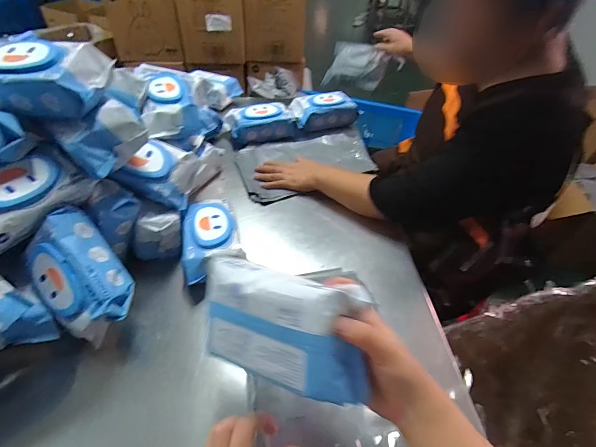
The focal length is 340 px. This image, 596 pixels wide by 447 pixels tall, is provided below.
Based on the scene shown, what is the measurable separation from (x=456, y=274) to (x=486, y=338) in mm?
293

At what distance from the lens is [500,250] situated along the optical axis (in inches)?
30.54

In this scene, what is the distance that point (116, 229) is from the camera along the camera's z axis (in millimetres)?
551

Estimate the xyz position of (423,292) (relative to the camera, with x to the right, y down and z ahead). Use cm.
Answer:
(22.4, 12.3, 60.2)

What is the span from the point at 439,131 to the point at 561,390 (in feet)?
2.619

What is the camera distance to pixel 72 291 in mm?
464

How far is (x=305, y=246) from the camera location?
66.7 cm

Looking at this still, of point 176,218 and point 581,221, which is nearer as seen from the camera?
point 176,218

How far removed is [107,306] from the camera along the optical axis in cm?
46.1

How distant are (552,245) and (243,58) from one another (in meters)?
1.822

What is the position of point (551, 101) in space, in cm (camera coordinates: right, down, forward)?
(42.9, -20.7, 57.1)

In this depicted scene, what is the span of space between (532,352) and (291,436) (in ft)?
2.872

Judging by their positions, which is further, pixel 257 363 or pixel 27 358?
pixel 27 358

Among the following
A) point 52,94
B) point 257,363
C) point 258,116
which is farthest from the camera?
point 258,116

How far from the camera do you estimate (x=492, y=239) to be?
2.468ft

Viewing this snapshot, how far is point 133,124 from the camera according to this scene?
514 mm

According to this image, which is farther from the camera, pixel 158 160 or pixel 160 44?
pixel 160 44

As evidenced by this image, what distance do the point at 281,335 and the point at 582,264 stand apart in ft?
6.000

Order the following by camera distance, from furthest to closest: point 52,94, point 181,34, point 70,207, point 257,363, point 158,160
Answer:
1. point 181,34
2. point 158,160
3. point 70,207
4. point 52,94
5. point 257,363

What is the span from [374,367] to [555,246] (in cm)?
166.0

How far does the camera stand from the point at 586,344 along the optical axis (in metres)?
0.861

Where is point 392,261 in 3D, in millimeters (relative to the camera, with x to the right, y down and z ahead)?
(184, 74, 654)

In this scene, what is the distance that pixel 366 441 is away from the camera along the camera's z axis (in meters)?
0.401
